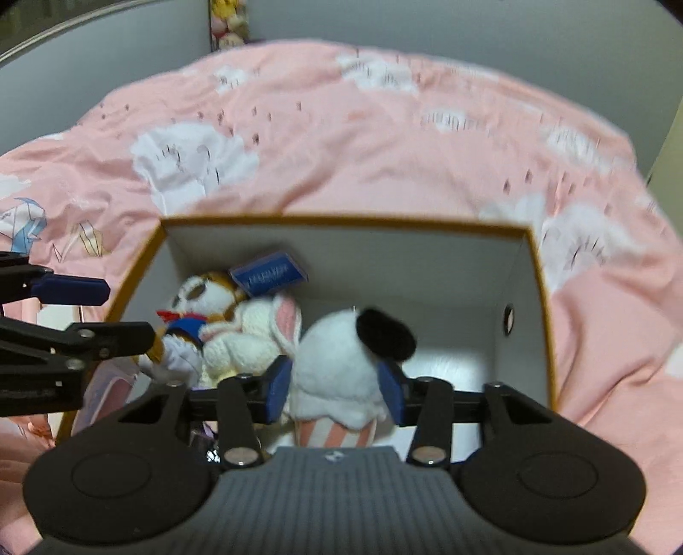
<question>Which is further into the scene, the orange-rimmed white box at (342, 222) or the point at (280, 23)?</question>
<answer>The point at (280, 23)</answer>
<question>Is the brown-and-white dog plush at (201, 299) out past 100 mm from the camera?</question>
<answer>Yes</answer>
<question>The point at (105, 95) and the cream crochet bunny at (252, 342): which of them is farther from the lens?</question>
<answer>The point at (105, 95)</answer>
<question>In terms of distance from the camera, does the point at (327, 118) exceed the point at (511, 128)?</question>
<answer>No</answer>
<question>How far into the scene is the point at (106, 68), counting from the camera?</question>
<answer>1028 mm</answer>
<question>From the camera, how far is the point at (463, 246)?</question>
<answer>207 mm</answer>
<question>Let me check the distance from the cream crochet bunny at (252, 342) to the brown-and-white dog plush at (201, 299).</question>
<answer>75 mm</answer>
